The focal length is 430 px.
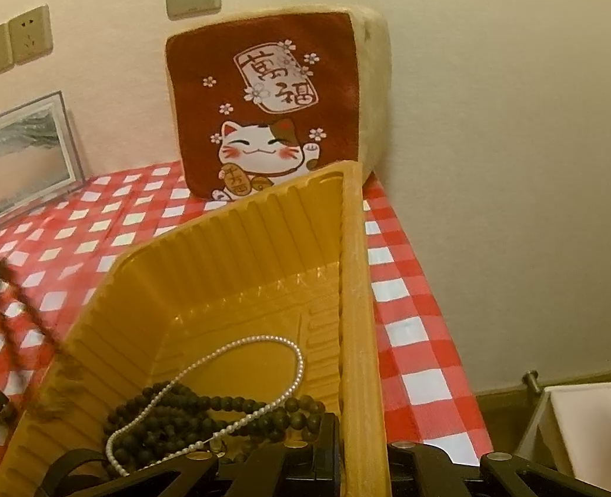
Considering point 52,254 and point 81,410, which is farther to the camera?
point 52,254

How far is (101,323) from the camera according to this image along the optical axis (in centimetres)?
28.2

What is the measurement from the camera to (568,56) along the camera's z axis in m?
0.635

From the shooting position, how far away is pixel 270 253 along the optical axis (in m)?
0.327

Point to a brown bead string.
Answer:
[33,319]

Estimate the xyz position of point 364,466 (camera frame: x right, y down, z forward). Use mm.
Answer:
(13, 49, 90)

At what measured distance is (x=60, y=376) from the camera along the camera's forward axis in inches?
9.07

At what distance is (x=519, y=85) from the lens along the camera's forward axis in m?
0.670

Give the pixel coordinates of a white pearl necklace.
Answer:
(253, 348)

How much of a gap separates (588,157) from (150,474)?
3.003 ft

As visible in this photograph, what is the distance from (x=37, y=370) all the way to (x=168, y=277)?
14.5 centimetres

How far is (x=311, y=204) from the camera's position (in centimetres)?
30.9

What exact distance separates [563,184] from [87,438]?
0.877 metres

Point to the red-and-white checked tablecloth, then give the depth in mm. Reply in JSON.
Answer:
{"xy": [418, 348], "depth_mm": 294}

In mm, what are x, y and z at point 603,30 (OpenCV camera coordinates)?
(527, -436, 600)

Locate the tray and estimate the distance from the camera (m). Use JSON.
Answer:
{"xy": [253, 277], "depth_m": 0.334}

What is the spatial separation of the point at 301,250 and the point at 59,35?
62.0 centimetres

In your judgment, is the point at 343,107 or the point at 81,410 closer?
the point at 81,410

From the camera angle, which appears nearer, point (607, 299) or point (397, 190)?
point (397, 190)

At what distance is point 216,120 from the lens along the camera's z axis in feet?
1.647

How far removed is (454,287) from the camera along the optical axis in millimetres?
879
